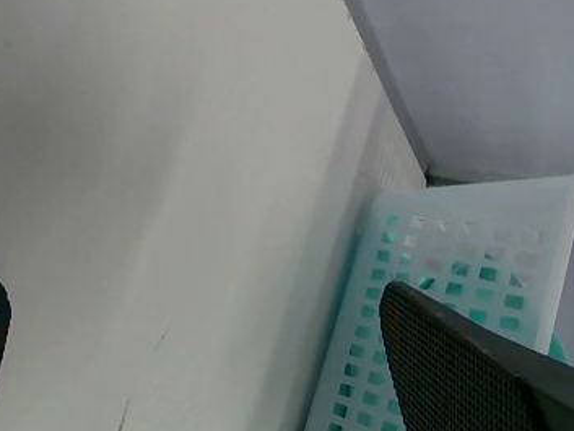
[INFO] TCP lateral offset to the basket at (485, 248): 14 centimetres right
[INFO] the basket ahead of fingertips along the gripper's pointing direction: 10 centimetres
